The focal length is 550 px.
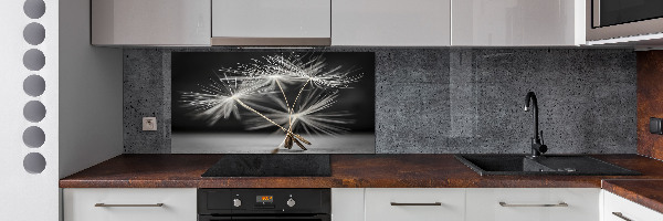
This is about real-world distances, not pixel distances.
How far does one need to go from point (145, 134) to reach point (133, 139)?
0.22 ft

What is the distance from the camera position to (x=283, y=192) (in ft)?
6.75

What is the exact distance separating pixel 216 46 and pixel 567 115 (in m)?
1.75

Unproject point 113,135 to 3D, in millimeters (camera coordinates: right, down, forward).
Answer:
(-1044, 119, 2625)

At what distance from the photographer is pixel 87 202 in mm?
2078

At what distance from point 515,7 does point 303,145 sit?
46.9 inches

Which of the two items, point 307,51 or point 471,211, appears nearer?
point 471,211

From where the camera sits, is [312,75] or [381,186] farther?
[312,75]

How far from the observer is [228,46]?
2469 millimetres

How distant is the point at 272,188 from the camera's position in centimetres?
205

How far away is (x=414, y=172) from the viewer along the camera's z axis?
2.19 m

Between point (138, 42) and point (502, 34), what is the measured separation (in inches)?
61.0

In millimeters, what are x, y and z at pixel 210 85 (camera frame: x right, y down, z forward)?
(-603, -124, 2734)

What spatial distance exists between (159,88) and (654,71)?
2376 mm

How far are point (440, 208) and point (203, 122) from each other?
1283 mm

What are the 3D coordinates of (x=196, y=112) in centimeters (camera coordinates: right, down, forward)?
(-68, 1, 274)

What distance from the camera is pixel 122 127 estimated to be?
9.00 feet

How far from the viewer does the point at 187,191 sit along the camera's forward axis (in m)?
2.07

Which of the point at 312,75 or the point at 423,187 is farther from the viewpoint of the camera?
the point at 312,75

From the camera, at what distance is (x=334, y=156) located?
2.67 m

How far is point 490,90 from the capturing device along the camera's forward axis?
2.74 meters
